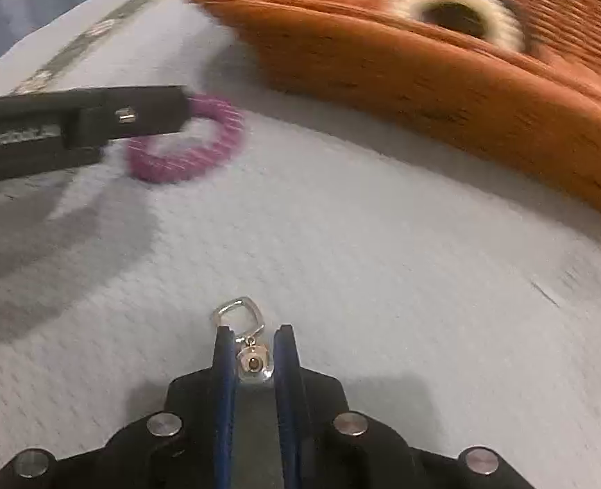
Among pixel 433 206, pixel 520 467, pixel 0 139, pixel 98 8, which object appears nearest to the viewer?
pixel 0 139

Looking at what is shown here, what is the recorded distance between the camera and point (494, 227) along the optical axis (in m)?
0.15

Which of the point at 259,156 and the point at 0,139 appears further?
the point at 259,156

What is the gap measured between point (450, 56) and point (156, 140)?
131 mm

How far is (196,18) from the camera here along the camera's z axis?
0.28 metres

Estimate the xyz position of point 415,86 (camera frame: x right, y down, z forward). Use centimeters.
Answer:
(4.2, -5.6, 14.3)

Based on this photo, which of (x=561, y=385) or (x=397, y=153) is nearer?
(x=561, y=385)

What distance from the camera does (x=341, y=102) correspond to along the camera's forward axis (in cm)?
18.2

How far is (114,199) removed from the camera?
164mm

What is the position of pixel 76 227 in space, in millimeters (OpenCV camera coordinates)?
(-89, -7, 155)

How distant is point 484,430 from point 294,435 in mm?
64

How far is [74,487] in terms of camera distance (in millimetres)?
60

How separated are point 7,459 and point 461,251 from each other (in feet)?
0.56

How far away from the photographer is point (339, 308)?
0.13 meters

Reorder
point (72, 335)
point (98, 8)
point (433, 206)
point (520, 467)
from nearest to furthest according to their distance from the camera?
point (520, 467) < point (72, 335) < point (433, 206) < point (98, 8)

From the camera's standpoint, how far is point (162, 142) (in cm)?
18.2

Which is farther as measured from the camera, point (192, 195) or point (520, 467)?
point (192, 195)

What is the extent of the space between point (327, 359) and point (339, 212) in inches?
2.26

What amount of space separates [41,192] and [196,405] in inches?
5.47

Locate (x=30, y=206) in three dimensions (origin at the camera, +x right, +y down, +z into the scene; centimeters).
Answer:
(-12.0, -1.7, 16.3)

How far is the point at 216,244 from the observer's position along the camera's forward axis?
0.15 meters

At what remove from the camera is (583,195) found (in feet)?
0.50

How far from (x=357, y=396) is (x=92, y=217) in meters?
0.12
